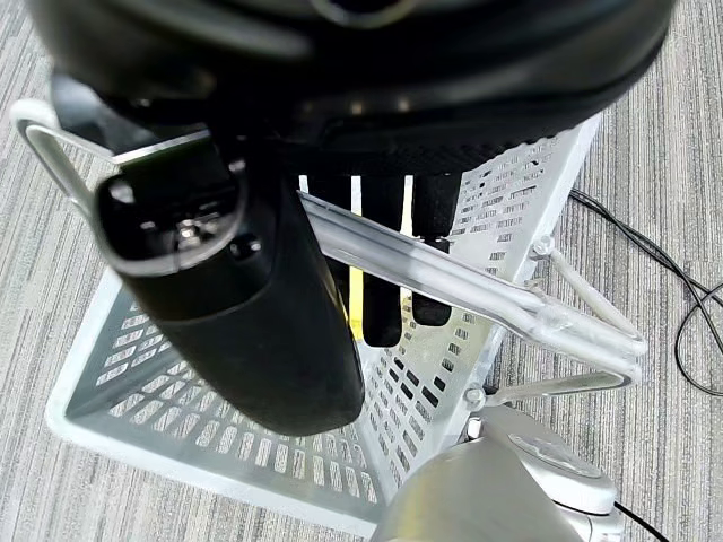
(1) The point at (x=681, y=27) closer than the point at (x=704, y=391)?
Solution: no
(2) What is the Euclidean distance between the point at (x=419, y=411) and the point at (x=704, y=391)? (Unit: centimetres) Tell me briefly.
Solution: Estimated: 55.1 centimeters.
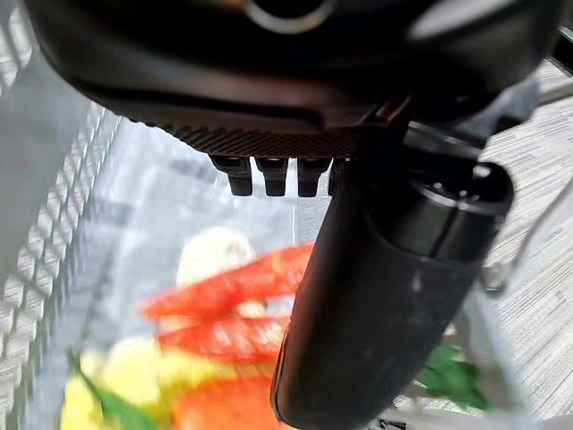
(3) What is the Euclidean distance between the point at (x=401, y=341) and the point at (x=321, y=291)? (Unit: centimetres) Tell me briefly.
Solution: Estimated: 2.3 centimeters.
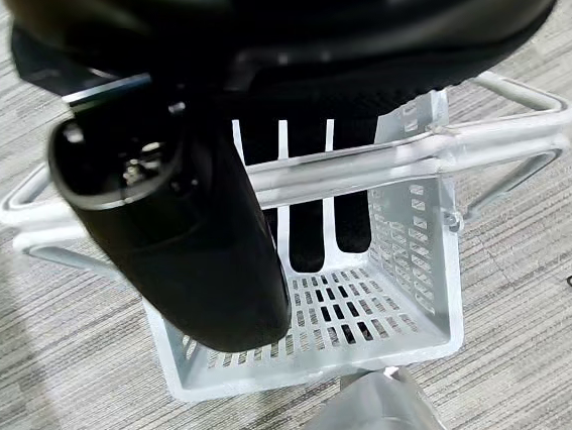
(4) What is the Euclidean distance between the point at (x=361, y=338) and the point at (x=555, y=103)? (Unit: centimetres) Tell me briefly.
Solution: Estimated: 22.9 centimeters.
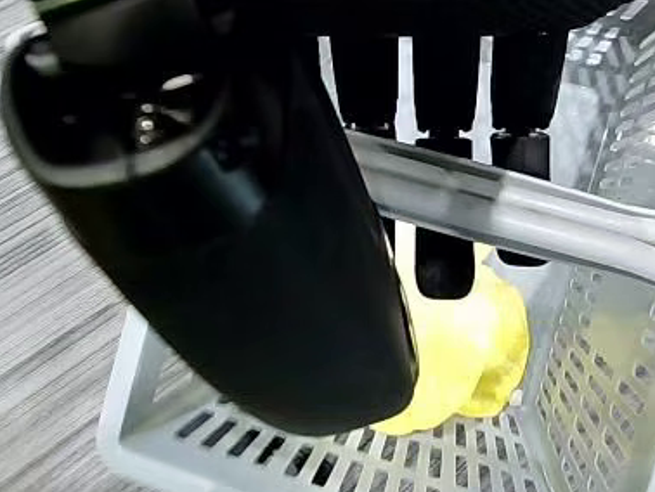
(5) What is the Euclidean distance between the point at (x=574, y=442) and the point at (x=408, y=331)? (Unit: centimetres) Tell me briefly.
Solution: Estimated: 24.2 centimeters.
